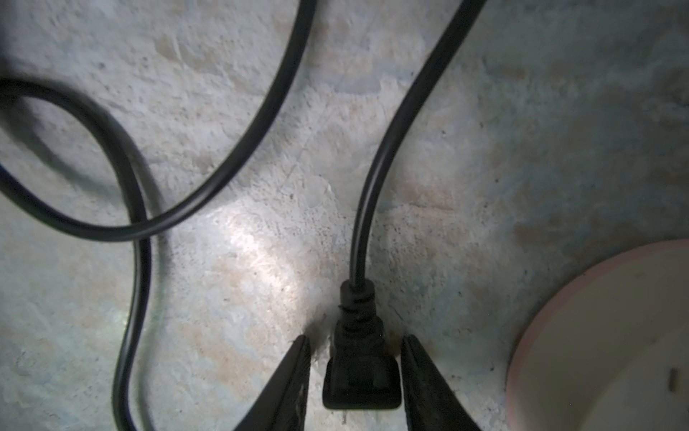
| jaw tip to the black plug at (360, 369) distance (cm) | 1.6 |
